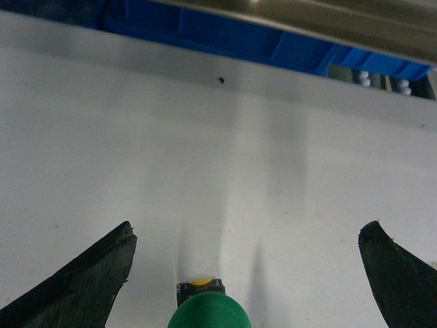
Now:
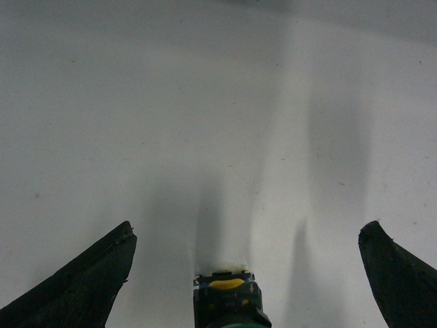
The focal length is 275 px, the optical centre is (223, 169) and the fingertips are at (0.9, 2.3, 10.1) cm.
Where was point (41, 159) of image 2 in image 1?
[61, 198]
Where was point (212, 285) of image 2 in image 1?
[190, 282]
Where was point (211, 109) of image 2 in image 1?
[189, 160]
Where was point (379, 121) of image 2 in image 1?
[312, 167]
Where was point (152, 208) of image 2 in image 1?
[145, 234]
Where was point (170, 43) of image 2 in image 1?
[160, 113]
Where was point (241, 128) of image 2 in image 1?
[211, 173]
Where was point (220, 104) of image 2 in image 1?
[196, 156]
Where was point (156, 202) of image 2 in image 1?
[148, 230]
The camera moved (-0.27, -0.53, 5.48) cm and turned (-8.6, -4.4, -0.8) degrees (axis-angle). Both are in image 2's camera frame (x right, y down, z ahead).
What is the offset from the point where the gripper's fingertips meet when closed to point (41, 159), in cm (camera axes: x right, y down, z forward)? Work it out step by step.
Match in image 1: (61, 198)
Lens distortion: small
Without the rotation = (61, 198) rotated by (8.6, 4.4, 0.8) degrees = (89, 154)
Parallax in x = 89 − 41 = 48 px
Pixels from centre = 89 − 223 = -134 px
Depth = (focal length × move right − pixels from centre × move ahead) / parallax = (275 × (-0.27) − (-134) × 5.48) / 48 = (-74.25 − (-734.32)) / 48 = 660.07 / 48 = 13.8 cm
Right of the camera = (x − centre x) × depth / focal length = (41 − 223) × 13.8 / 275 = -9.1 cm
Down from the camera = (y − centre y) × depth / focal length = (159 − 169) × 13.8 / 275 = -0.5 cm
From the fingertips = (right, down, depth) − fingertips = (-9.1, -0.5, 13.8) − (0.9, 2.3, 10.1) = (-10.0, -2.8, 3.7) cm
Would the fingertips close on that exact spot? no
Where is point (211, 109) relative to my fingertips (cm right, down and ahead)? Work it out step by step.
Match in image 1: (189, 160)
Lens distortion: small
Without the rotation = (189, 160) rotated by (8.6, 4.4, 0.8) degrees = (210, 118)
Parallax in y = 118 − 109 = 9 px, too small to triangulate
Depth by eye ≈ 15.3 cm
Right of the camera = (x − centre x) × depth / focal length = (211 − 223) × 15.3 / 275 = -0.7 cm
Down from the camera = (y − centre y) × depth / focal length = (109 − 169) × 15.3 / 275 = -3.3 cm
From the fingertips = (right, down, depth) − fingertips = (-0.7, -3.3, 15.3) − (0.9, 2.3, 10.1) = (-1.6, -5.6, 5.2) cm
Would the fingertips close on that exact spot? no
